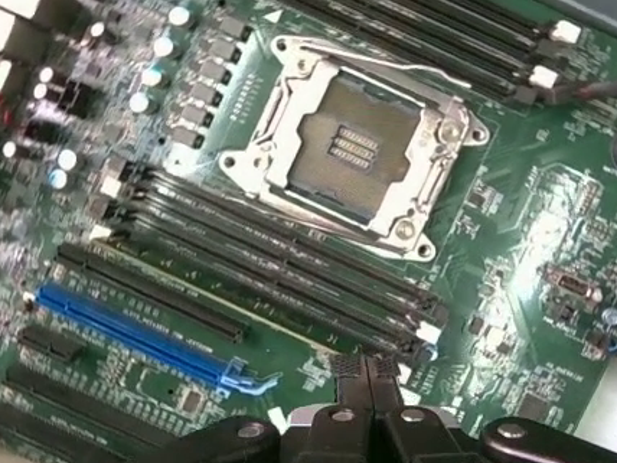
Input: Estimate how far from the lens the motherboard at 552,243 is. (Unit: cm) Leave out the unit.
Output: 24.7
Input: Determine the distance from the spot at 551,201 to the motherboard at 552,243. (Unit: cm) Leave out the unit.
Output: 1.9
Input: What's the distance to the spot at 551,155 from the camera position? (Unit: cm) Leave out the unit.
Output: 24.4
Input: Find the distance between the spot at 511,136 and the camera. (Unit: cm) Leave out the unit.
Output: 24.5
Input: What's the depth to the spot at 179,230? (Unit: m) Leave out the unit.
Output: 0.256
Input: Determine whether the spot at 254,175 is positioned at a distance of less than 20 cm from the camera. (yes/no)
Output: No
